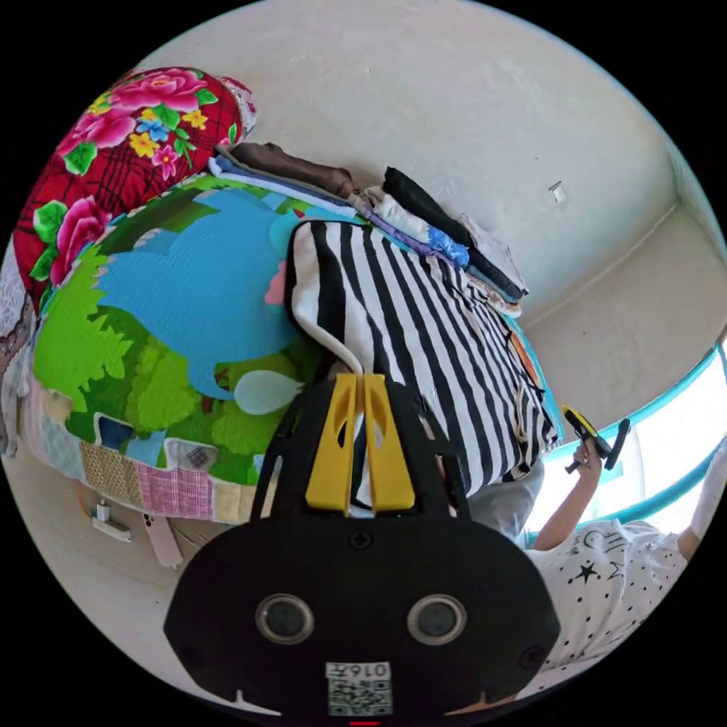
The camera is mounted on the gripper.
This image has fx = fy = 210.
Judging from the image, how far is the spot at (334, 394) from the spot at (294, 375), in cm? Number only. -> 17.8
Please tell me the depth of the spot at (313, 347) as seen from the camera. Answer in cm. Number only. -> 29.7
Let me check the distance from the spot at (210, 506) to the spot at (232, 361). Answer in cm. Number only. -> 17.6
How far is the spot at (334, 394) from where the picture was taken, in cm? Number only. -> 10.3
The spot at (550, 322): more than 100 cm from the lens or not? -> Yep.
